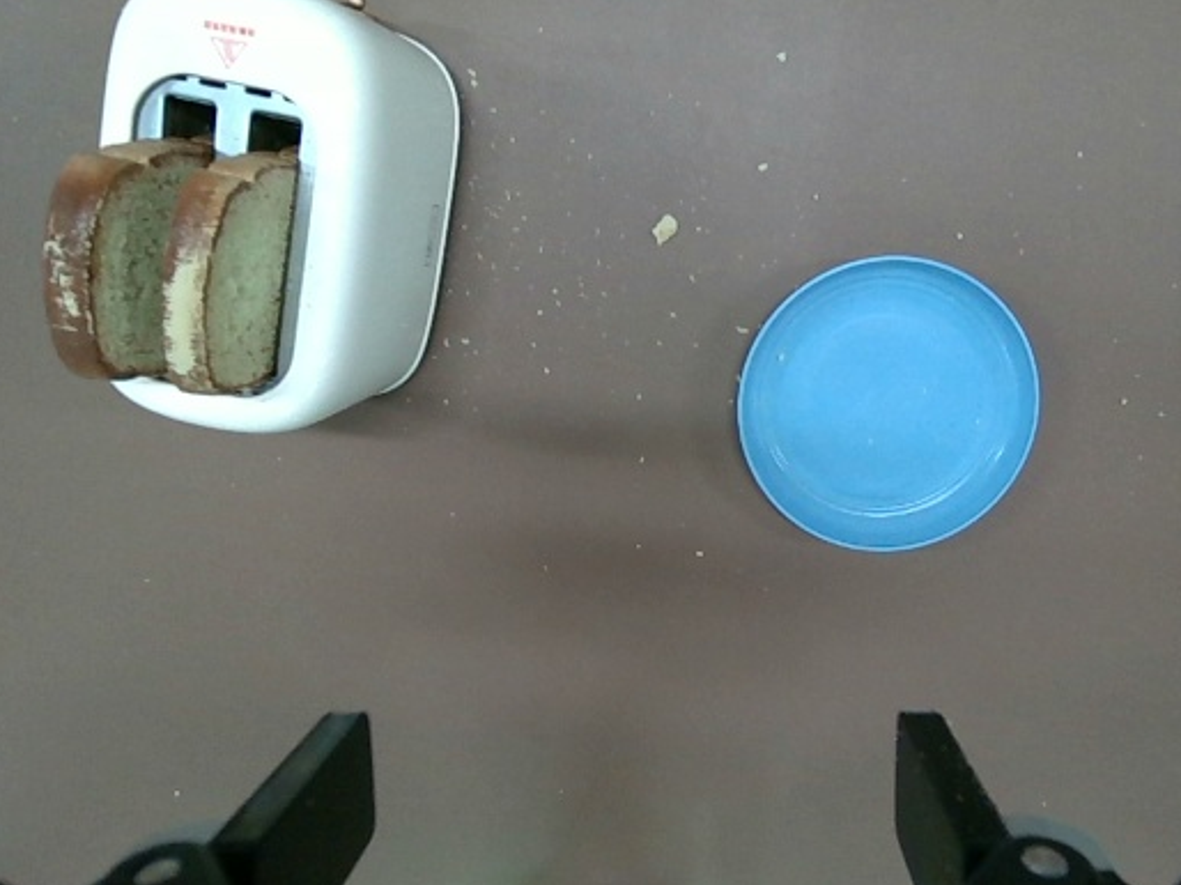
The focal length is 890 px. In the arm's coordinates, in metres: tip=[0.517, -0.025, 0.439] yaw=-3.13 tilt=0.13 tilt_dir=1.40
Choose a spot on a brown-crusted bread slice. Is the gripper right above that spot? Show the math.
Brown-crusted bread slice: at (111, 212)
Going straight down, the gripper lands at: (692, 340)
Gap right in the picture ≈ -0.235 m
Gap up in the picture ≈ 0.095 m
Picture right, in the arm's axes = (cos(yaw), sin(yaw)) = (cos(-3.13), sin(-3.13)) = (-1.000, -0.012)
Picture up, in the arm's axes = (-sin(yaw), cos(yaw)) = (0.012, -1.000)
Move = gap right × picture right + gap up × picture up = -0.235 × (-1.000, -0.012) + 0.095 × (0.012, -1.000) = (0.236, -0.092) m
New position = tip + move = (0.517, -0.025) + (0.236, -0.092) = (0.753, -0.117) m
Length of the move = √(0.236² + (-0.092)²) = 0.253 m
Lined up (within 0.02 m)? 0.253 ≥ 0.02, so no
